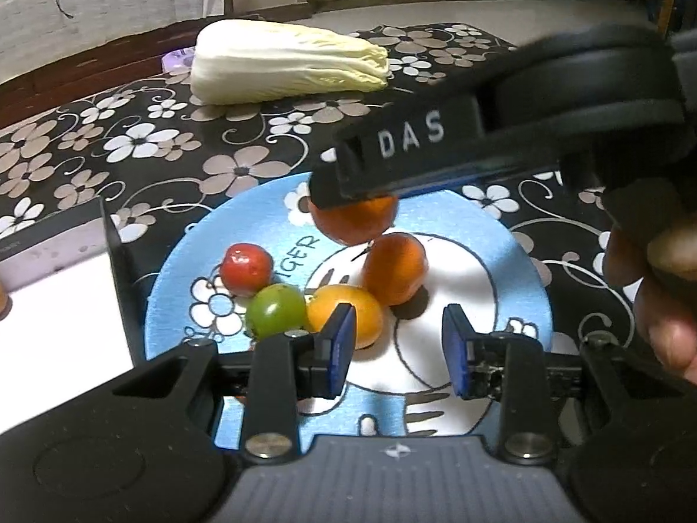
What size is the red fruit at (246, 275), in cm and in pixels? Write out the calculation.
Real size ≈ 2.8 cm
Edges: (246, 243), (246, 295)
Apparent size = 295 - 243 = 52 px
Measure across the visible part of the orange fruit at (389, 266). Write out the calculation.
Real size ≈ 3.2 cm
Edges: (366, 257), (423, 280)
Apparent size = √((423 - 366)² + (280 - 257)²) = 61 px
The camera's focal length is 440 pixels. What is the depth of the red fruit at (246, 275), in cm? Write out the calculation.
Distance from the camera = focal length × real size / apparent size = 440 × 2.8 / 52 = 23.7 cm
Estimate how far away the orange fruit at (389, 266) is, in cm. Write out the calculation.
Distance from the camera = focal length × real size / apparent size = 440 × 3.2 / 61 = 23.1 cm
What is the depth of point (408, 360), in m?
0.214
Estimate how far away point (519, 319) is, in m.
0.216
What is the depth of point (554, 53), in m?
0.070
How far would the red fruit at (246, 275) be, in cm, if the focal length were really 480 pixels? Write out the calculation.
Distance from the camera = focal length × real size / apparent size = 480 × 2.8 / 52 = 25.8 cm
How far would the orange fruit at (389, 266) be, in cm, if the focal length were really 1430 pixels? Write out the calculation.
Distance from the camera = focal length × real size / apparent size = 1430 × 3.2 / 61 = 75.0 cm
